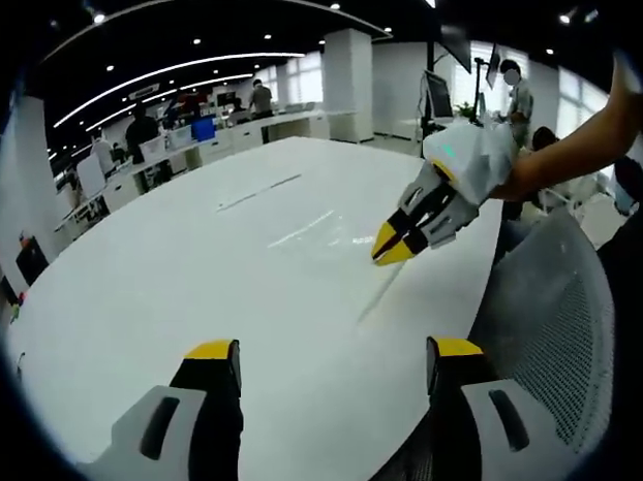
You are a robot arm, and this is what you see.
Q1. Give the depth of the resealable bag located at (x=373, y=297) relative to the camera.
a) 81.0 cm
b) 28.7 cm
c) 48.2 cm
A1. b

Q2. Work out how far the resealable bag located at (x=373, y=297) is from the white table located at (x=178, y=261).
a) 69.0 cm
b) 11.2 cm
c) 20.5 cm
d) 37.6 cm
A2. d

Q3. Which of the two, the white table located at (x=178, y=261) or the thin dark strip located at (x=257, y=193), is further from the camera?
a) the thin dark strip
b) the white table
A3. a

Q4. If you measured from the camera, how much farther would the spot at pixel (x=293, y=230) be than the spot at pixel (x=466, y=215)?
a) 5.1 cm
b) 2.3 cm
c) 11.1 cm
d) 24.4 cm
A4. d

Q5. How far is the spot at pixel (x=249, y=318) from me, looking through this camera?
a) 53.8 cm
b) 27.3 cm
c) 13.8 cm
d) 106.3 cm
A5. b

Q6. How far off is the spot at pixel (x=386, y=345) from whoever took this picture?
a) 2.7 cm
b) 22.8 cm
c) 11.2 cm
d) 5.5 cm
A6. b

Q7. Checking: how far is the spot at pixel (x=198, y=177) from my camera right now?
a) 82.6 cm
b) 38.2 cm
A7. a

